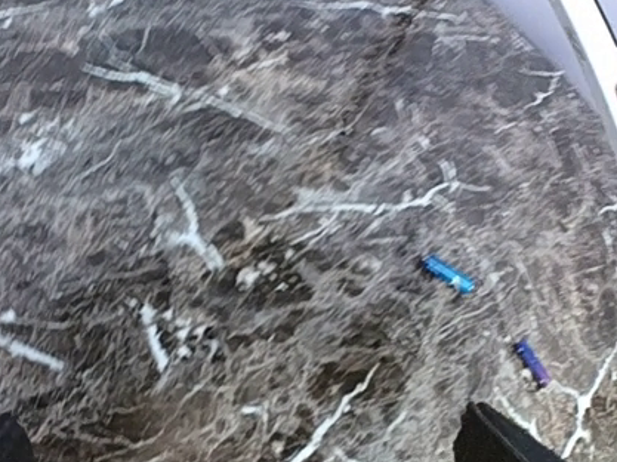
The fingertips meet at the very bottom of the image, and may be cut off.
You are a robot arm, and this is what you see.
how far till the fingertips are even with the blue battery seen at <432, 262>
(Unit: centimetres) Just the number.
22.9
Give the lateral move that would center the gripper on the blue battery seen at <432, 262>. (Unit: centimetres)
right 13.9
